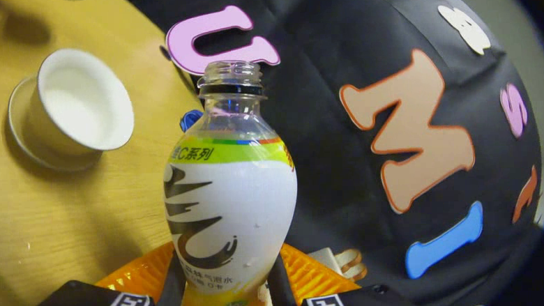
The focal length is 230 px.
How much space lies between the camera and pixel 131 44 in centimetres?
37.4

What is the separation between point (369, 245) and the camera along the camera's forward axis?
0.516 metres

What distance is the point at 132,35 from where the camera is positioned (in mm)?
401

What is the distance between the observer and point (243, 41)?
2.069 ft

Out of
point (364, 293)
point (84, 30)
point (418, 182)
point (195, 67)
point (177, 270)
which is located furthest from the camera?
point (195, 67)

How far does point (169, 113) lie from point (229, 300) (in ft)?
1.298

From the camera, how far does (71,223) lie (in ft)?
0.349

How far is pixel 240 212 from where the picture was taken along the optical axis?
0.083 m

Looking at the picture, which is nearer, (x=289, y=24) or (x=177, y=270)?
(x=177, y=270)

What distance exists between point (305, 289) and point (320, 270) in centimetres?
2.0

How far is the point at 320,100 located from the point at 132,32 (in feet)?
1.755

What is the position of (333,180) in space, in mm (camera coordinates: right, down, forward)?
(159, 80, 554)

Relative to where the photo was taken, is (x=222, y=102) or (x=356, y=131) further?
(x=356, y=131)

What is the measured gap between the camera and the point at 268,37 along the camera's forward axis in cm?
61.9

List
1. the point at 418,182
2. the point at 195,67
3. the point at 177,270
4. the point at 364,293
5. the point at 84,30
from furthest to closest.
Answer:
the point at 195,67
the point at 418,182
the point at 84,30
the point at 177,270
the point at 364,293

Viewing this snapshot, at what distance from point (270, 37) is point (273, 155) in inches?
26.15

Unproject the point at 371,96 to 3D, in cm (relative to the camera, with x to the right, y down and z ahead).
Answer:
(26.9, -16.3, 53.8)

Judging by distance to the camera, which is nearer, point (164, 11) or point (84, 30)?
point (84, 30)

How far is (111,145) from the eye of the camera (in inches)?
4.72

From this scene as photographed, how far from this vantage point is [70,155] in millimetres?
111

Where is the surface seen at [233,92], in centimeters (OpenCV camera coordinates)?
(-1.7, -3.0, 9.5)

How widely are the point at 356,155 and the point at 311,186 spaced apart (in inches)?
5.72

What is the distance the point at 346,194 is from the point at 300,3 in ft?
2.295
